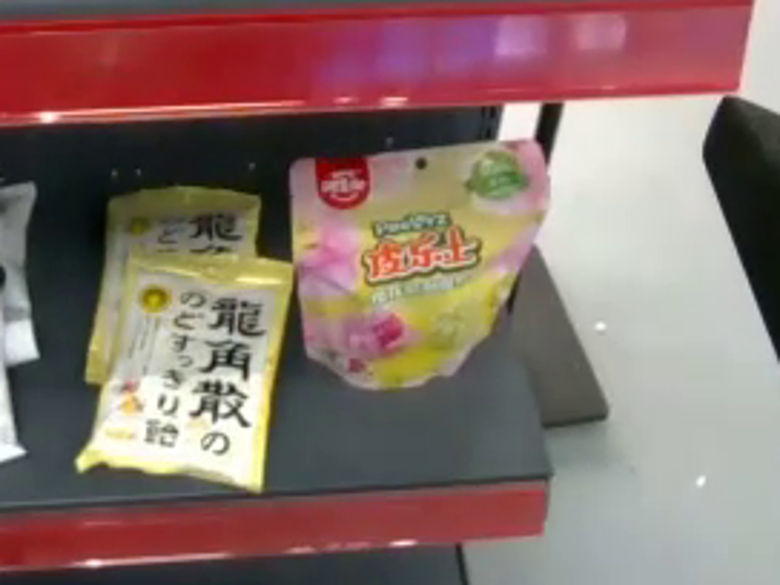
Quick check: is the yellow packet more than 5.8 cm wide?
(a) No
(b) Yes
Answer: b
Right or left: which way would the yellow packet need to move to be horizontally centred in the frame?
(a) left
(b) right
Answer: b
